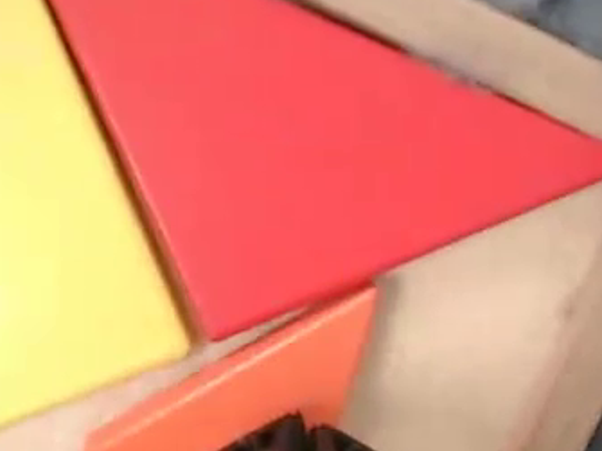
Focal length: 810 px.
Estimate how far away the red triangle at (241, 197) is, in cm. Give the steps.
Real span: about 4.7 cm
Opposite edges: (192, 308), (323, 16)
Apparent span = sqrt((323 - 192)^2 + (308 - 16)^2) = 320 px
Depth = focal length * real span / apparent span = 810 * 4.7 / 320 = 11.9 cm
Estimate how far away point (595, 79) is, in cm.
12.0
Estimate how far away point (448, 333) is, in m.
0.131
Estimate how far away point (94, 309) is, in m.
0.122
